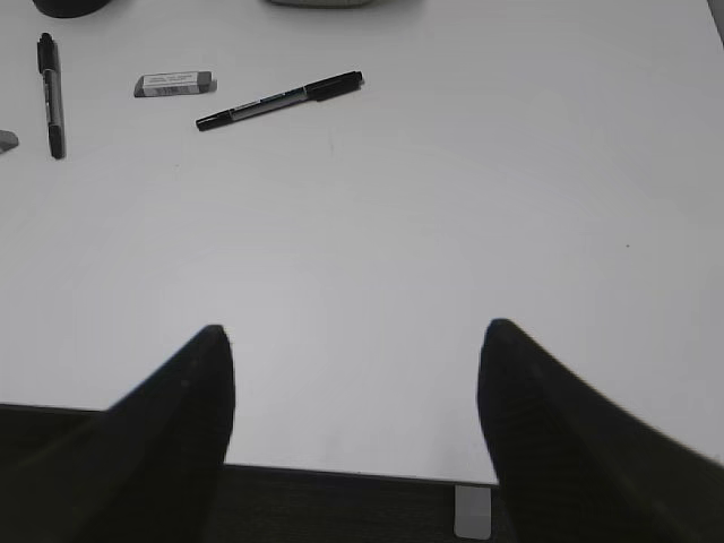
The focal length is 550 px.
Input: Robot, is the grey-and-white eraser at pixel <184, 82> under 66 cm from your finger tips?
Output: Yes
